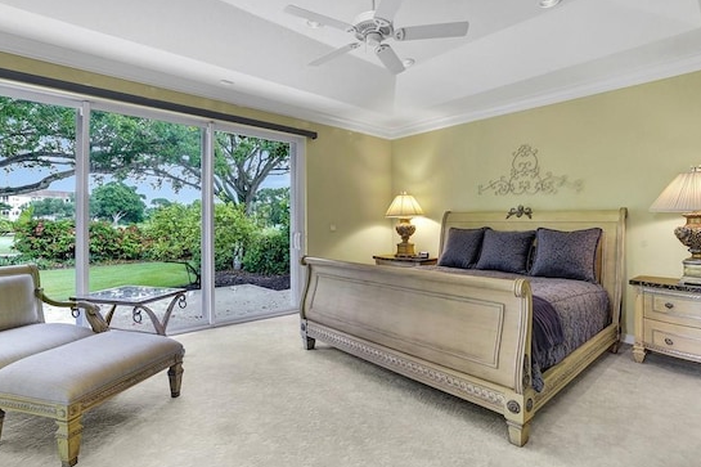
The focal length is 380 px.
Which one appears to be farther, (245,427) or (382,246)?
(382,246)

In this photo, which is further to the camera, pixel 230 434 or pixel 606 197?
pixel 606 197

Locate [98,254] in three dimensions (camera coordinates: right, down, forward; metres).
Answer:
(-2.48, 0.20, 3.74)

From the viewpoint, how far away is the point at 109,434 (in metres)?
2.25

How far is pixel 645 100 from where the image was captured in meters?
3.72

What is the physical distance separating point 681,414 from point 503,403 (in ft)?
4.24

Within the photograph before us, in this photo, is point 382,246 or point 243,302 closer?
point 243,302

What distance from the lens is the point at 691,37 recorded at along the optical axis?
3.10 meters

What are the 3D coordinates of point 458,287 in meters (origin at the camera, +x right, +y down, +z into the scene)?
(0.70, 0.35, 2.49)

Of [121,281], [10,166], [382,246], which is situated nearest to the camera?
[10,166]

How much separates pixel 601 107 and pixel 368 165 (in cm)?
309

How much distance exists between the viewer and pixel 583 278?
3.59m

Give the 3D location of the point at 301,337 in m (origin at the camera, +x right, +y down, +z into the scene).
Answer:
(-0.50, 1.05, 3.87)

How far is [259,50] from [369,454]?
3.43 m

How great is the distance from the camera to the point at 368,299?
3146 mm

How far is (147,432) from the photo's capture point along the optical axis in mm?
2271

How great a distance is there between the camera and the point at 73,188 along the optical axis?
3575mm

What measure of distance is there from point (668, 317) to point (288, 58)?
4.12m

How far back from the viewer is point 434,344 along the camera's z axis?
8.48 ft

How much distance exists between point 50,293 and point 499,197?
194 inches

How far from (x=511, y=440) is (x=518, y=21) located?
10.3ft

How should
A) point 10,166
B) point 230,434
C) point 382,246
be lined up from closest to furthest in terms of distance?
point 230,434
point 10,166
point 382,246

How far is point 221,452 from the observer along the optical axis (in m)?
2.09
